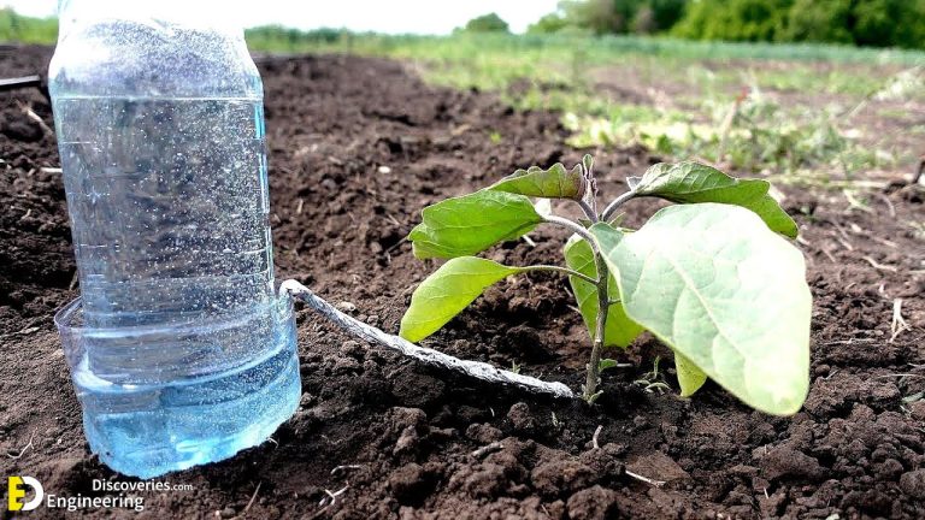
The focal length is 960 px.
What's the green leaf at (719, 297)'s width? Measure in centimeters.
6.0 cm.
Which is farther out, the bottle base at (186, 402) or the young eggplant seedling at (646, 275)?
The bottle base.
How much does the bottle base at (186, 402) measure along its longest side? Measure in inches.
4.1 in.
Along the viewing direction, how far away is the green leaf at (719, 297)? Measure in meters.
0.380 m.
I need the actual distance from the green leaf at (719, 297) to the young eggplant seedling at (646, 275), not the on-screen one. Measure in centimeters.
3.1 cm.
